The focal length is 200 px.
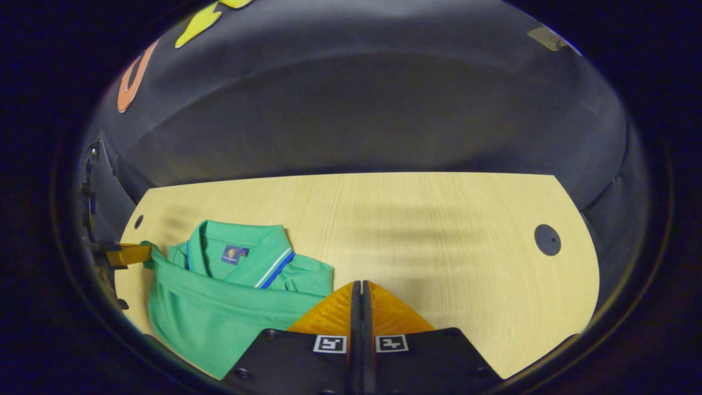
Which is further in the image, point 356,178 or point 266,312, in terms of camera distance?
point 356,178

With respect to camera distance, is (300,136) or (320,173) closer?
(300,136)

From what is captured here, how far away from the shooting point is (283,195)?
0.266 m

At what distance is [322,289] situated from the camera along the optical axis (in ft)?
0.511

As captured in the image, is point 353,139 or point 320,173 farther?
point 320,173

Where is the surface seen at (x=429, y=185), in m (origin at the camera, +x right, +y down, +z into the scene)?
(0.106, -0.019, 0.245)

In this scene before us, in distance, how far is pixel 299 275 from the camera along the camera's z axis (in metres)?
0.167

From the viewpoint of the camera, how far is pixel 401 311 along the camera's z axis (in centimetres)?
9.3

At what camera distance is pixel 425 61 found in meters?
0.140

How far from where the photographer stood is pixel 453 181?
0.244 metres

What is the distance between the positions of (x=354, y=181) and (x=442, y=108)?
16.1cm

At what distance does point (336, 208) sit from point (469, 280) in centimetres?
17.5

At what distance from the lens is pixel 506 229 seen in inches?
6.76

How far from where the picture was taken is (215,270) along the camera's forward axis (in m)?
0.176

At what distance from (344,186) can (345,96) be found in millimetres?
133

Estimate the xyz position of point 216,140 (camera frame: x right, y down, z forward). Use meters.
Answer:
(-0.218, -0.104, 0.242)

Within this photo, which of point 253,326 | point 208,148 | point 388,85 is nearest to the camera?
point 253,326

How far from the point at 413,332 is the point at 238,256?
0.677 ft

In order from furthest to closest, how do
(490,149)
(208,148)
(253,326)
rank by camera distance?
1. (208,148)
2. (490,149)
3. (253,326)

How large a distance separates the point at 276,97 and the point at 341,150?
11.9cm

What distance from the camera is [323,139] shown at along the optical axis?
9.52 inches

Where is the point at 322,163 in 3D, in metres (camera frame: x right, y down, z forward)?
(-0.042, -0.056, 0.276)

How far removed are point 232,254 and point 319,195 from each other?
0.146 m
